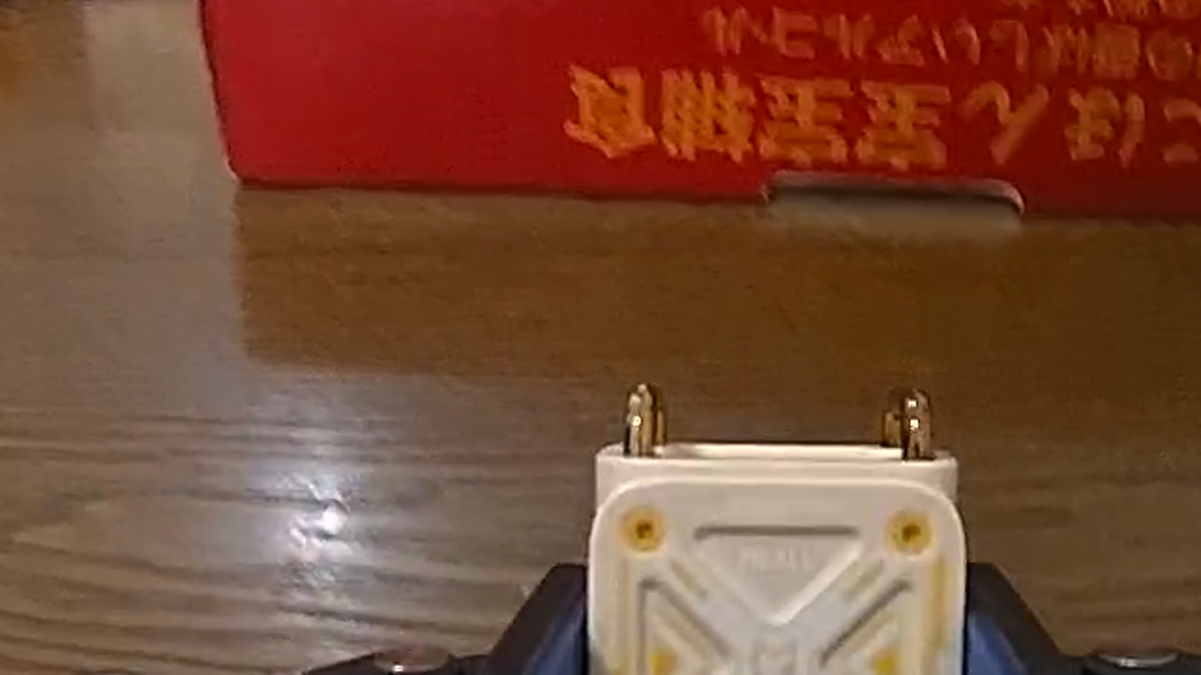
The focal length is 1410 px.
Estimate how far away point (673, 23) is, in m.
0.302
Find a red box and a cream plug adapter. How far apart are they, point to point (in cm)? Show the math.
Red box: pixel (881, 111), depth ≈ 31.4 cm
Cream plug adapter: pixel (772, 655), depth ≈ 12.4 cm
Gap across the image ≈ 7.2 cm
Depth gap = 31.4 − 12.4 = 19.0 cm
Straight-line distance = √(gap across the image² + depth gap²) = √(7.2² + 19.0²) = 20.3 cm
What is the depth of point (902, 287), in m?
0.304
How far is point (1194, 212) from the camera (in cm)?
32.9
